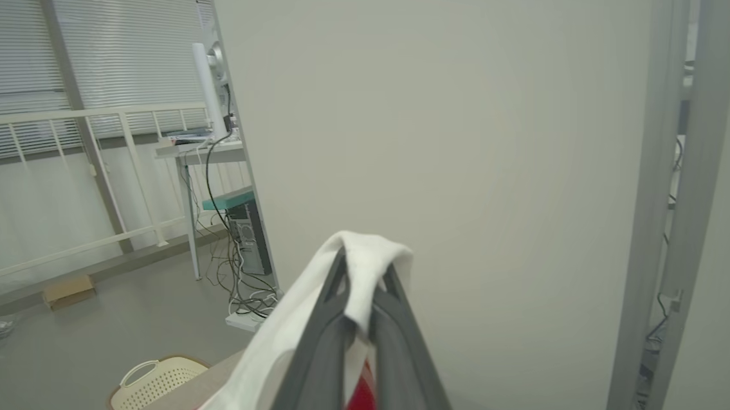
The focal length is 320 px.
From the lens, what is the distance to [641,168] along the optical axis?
15.52 inches

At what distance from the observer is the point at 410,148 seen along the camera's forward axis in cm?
57.8

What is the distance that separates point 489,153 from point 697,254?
28.2 cm

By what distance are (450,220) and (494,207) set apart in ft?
0.266

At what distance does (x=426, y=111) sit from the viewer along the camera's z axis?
535mm

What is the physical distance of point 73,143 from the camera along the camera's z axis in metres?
1.541

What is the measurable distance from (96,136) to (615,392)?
2.217 metres

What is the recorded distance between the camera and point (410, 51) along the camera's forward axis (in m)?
0.512

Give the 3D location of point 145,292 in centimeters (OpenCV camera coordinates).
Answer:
(-102.2, 40.5, 142.4)

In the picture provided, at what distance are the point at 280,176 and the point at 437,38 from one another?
0.512 meters

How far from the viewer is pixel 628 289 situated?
1.431ft

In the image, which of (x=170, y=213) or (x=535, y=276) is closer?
(x=535, y=276)

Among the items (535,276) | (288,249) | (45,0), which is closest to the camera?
(535,276)

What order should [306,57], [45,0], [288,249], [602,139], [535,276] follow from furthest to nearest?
[45,0]
[288,249]
[306,57]
[535,276]
[602,139]

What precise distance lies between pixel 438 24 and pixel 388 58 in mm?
100

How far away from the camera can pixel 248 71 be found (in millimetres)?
780

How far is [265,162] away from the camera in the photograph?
0.845 meters

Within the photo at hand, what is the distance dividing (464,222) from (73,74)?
2.023 metres

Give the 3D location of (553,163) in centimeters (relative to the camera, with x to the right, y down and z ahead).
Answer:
(26.7, -5.9, 45.1)

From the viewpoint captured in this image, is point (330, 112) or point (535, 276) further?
point (330, 112)

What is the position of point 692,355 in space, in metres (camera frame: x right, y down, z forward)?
(0.430, 0.198, 0.406)

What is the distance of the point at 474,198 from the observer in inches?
21.08
